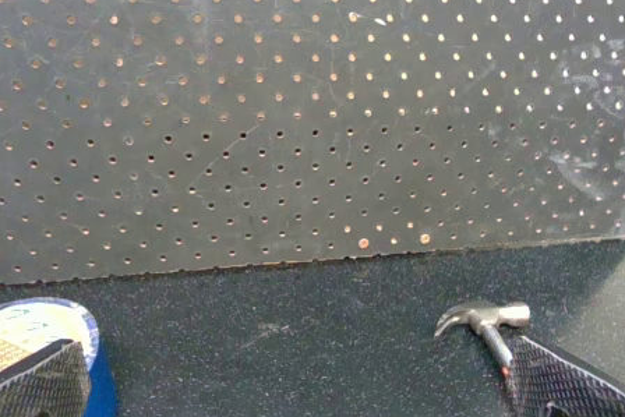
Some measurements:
1. Camera directions only: what left/right, up/down and forward/back move takes the pegboard near (197, 109) to the small hammer near (486, 314)?
Right 19.1 cm, then down 13.6 cm, then back 0.9 cm
2. Is the tape roll near (2, 334) situated within 46 cm of the tips of the gripper's fingers, straight-line?
Yep
